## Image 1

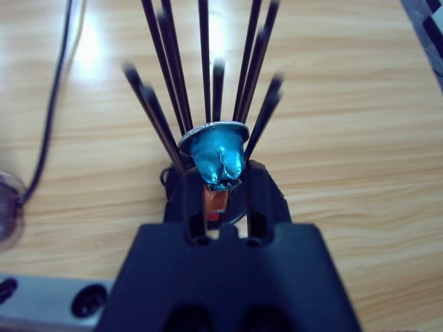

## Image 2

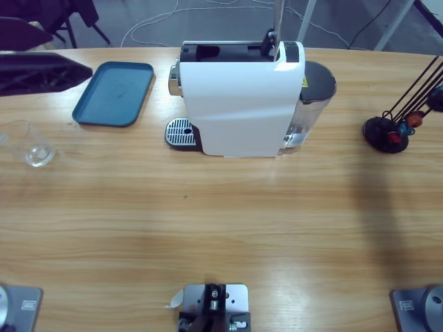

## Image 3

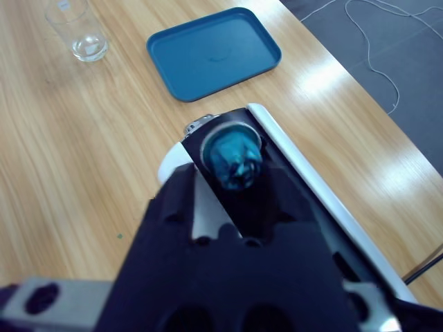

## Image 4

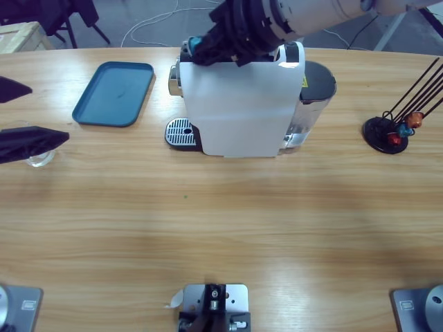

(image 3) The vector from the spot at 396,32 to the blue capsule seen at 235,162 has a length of 88.5 inches.
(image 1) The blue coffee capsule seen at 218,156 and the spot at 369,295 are 10.5 inches apart.
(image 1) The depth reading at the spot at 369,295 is 9.4 inches.
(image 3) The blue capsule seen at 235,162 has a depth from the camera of 4.2 inches.
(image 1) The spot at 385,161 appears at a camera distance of 11.2 inches.
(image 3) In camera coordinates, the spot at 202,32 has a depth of 16.7 inches.
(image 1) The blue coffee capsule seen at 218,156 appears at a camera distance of 4.0 inches.
